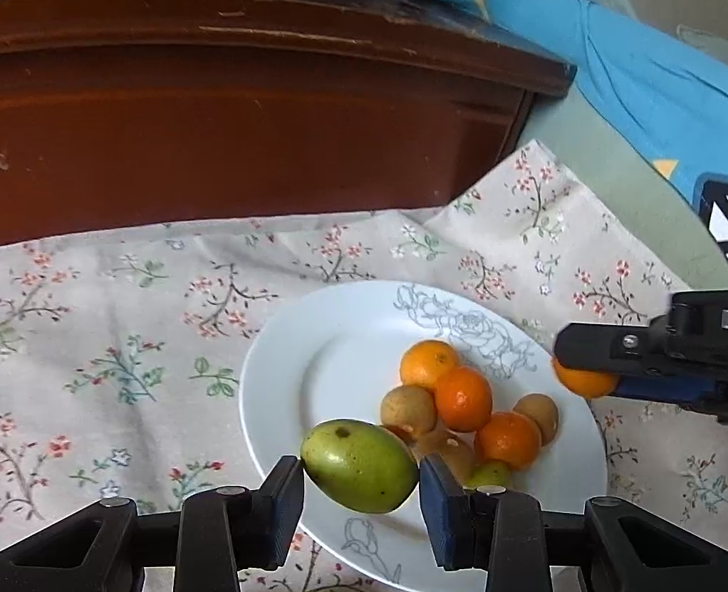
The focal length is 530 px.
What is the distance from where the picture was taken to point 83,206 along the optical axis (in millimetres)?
294

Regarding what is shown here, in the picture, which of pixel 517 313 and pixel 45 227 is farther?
pixel 517 313

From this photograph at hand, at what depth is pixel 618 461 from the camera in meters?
0.294

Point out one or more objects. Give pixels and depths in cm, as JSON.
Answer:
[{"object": "dark wooden cabinet", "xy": [194, 132], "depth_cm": 30.0}, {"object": "blue cushion", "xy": [720, 132], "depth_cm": 28.0}, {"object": "green mango-like fruit", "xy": [360, 466], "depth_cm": 13.9}, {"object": "white plate", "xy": [308, 375], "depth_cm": 27.6}, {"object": "orange", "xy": [581, 380], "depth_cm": 20.7}]

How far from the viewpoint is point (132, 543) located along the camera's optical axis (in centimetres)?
8.3

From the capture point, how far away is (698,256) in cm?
30.3

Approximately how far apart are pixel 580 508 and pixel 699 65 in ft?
0.980

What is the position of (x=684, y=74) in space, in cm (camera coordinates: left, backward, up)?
(-21.8, -29.5, 15.7)

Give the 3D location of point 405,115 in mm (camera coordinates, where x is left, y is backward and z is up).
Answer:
(-29, -360, 128)

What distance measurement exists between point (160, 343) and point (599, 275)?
295mm

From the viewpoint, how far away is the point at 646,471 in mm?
290

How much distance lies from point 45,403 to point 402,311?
215 millimetres

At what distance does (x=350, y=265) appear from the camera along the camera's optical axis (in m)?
0.373

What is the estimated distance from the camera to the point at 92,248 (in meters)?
0.303

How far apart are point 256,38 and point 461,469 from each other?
24.4cm

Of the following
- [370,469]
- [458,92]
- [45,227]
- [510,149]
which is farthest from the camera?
[510,149]

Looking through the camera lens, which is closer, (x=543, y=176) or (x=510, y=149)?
(x=543, y=176)

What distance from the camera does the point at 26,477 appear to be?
0.191m
